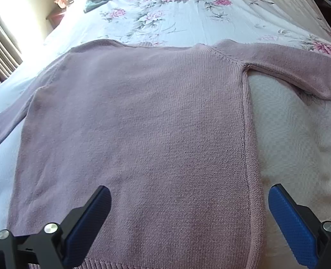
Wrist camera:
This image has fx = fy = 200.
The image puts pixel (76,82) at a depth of 14.7 inches.
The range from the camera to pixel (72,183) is 10.4 inches.
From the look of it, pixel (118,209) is 9.0 inches from the camera.
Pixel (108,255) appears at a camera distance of 8.1 inches.
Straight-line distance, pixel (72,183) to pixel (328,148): 16.8 inches.
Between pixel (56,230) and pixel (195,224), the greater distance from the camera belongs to pixel (195,224).
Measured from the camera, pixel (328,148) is 10.1 inches away.
